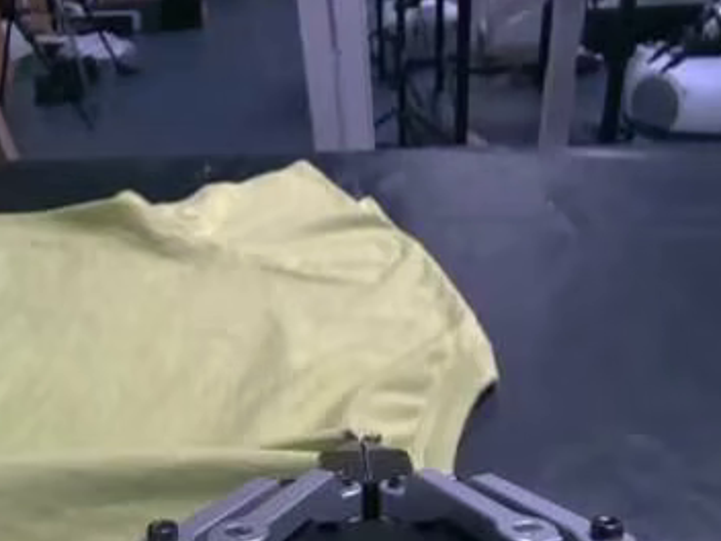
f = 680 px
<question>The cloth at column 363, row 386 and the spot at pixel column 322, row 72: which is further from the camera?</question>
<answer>The spot at pixel column 322, row 72.</answer>
